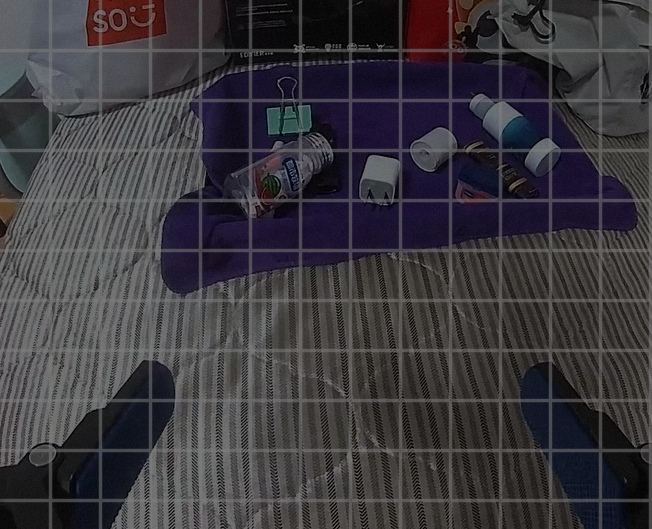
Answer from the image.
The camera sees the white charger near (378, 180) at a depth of 12.2 in.
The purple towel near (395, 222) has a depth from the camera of 11.1 in.
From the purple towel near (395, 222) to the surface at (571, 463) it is 8.7 in.
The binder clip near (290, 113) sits 14.6 in from the camera.
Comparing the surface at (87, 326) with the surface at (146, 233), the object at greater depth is the surface at (146, 233).
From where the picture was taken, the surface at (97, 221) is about 13.2 in away.
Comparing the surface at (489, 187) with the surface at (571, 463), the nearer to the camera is the surface at (571, 463).
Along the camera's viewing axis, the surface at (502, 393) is 9.6 in out.
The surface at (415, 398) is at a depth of 9.7 in.
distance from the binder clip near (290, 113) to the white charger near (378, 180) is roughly 4.9 in
